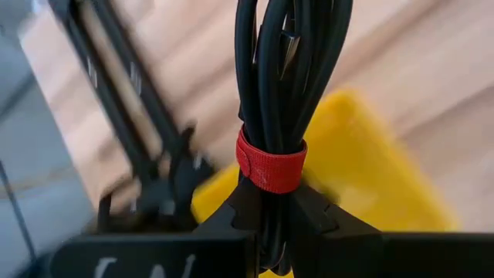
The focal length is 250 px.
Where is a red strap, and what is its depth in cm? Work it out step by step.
Pixel: (269, 164)
Opposite edges: (235, 155), (302, 170)
Apparent size = sqrt((302 - 235)^2 + (170 - 155)^2) = 69 px
Actual size: about 2.5 cm
Depth = focal length * actual size / apparent size = 250 * 2.5 / 69 = 9.1 cm
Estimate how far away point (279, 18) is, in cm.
7.6
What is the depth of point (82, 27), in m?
0.343
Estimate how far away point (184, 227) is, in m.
0.228
